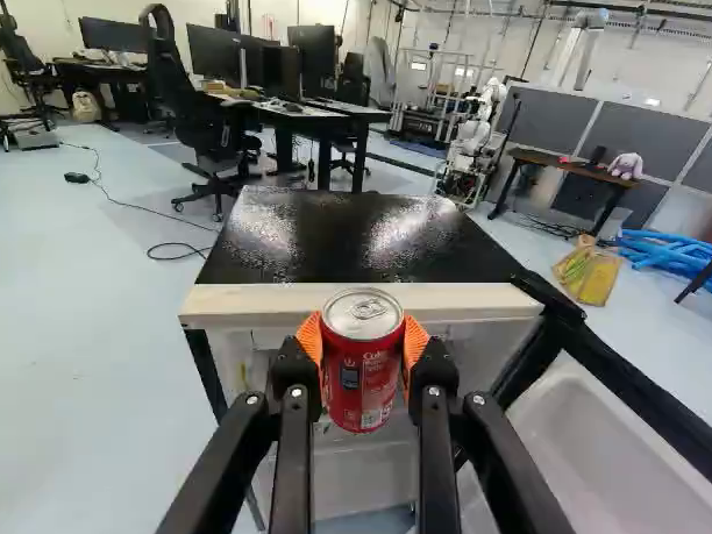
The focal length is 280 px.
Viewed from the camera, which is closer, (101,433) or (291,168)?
(101,433)

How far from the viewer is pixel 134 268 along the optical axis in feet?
5.045

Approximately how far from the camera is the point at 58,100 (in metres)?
4.339

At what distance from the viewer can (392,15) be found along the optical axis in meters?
6.363

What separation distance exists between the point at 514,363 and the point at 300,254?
1.187 ft

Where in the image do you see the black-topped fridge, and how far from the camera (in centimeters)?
[341,240], 45.2 centimeters

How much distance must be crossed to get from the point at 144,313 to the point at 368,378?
147.9cm

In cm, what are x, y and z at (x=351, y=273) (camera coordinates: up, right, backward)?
(-1.0, -0.5, -37.4)

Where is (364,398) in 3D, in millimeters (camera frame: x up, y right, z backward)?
(-91, 6, -187)

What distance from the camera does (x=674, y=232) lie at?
2515 mm

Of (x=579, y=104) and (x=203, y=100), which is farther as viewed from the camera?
(x=579, y=104)

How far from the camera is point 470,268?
0.419m

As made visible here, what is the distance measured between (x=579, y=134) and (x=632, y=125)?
1.303ft

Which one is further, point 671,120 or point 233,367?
point 671,120

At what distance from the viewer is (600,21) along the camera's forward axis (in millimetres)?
2353

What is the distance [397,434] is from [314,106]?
2.238 m

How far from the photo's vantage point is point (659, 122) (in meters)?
2.337

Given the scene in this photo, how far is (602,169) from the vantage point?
8.057 feet
